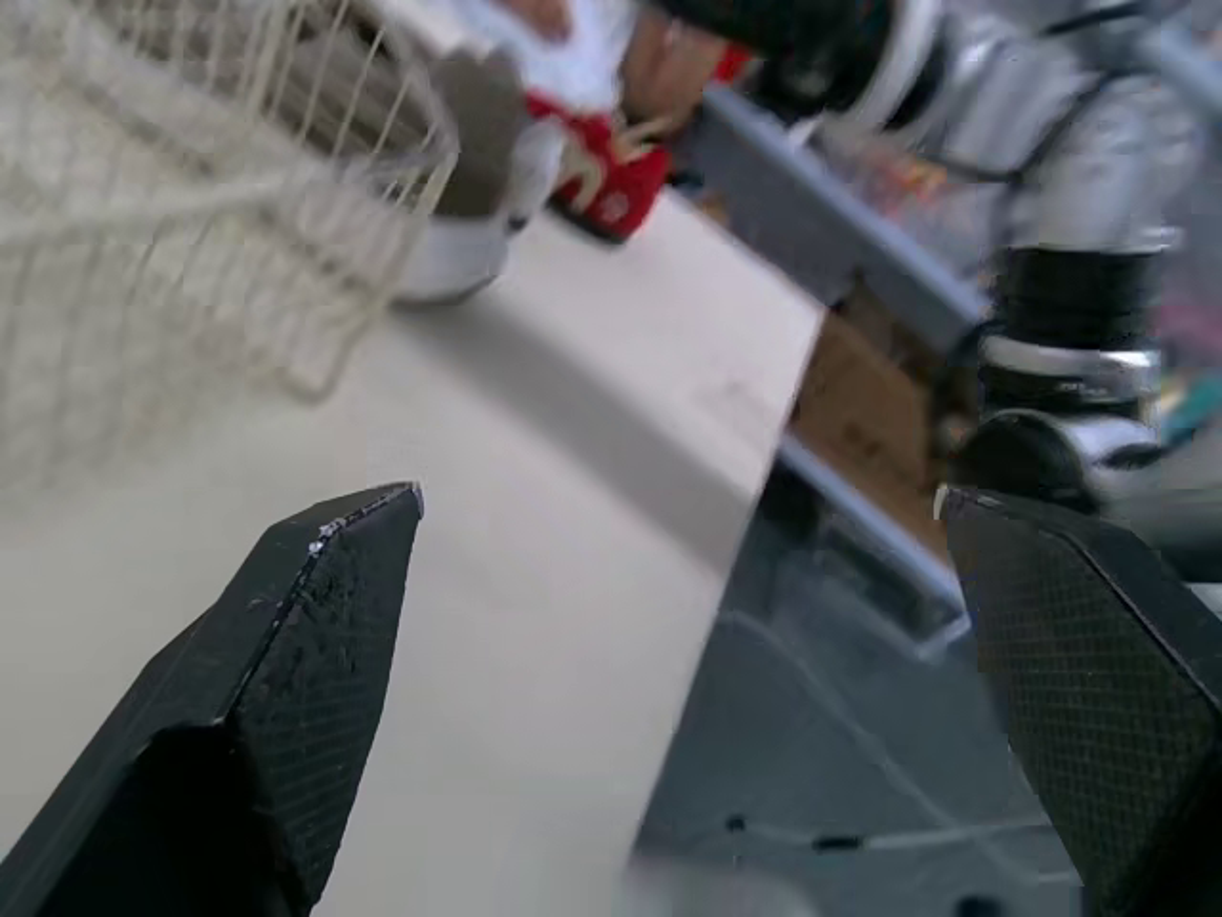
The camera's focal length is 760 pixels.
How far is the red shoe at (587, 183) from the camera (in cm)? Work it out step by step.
Real span ~ 7.3 cm
Edge pixels: (578, 225), (603, 115)
Span in pixels = sqrt((603 - 578)**2 + (225 - 115)**2) = 113 px
Distance = focal length * real span / span in pixels = 760 * 7.3 / 113 = 49.1 cm
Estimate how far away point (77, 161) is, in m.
0.285
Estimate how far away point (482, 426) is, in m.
0.331
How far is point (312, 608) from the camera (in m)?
0.068
